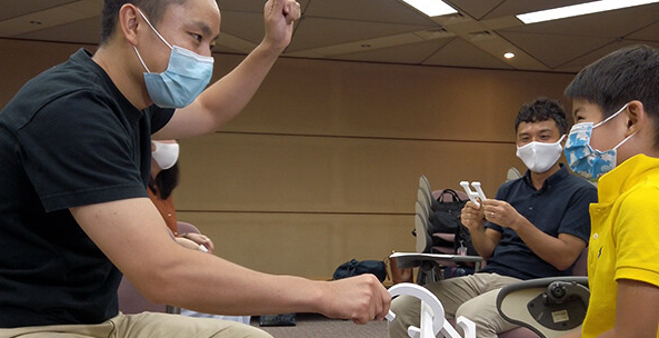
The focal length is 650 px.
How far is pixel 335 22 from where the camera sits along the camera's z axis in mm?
5582

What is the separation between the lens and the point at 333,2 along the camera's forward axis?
5.04m

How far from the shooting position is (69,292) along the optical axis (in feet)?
3.51

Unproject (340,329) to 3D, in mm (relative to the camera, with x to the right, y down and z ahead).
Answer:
(86, 1228, 4983)

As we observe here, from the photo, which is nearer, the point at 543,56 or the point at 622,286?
the point at 622,286

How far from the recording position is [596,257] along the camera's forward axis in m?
1.19

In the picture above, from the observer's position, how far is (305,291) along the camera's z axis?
99 centimetres

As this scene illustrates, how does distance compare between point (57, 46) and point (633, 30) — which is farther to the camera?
point (57, 46)

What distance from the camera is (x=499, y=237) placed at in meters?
2.57

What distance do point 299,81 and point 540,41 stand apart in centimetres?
246

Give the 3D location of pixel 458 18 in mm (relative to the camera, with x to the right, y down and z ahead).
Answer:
(1059, -1236, 5356)

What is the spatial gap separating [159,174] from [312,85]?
13.9ft

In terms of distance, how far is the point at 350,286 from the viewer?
1.02 meters

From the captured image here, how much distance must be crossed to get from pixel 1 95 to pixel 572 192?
230 inches

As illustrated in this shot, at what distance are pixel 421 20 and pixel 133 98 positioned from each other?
446 cm

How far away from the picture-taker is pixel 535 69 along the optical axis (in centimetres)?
709

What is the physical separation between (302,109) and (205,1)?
5.62 m

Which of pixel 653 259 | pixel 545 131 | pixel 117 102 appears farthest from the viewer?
pixel 545 131

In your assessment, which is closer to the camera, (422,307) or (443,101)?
(422,307)

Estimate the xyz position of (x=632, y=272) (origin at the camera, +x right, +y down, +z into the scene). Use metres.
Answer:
(0.46, 0.16, 0.96)

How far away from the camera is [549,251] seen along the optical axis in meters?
2.15

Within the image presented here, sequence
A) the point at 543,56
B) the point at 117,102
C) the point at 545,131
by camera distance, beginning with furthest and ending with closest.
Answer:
the point at 543,56
the point at 545,131
the point at 117,102

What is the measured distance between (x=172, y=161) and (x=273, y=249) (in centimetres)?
405
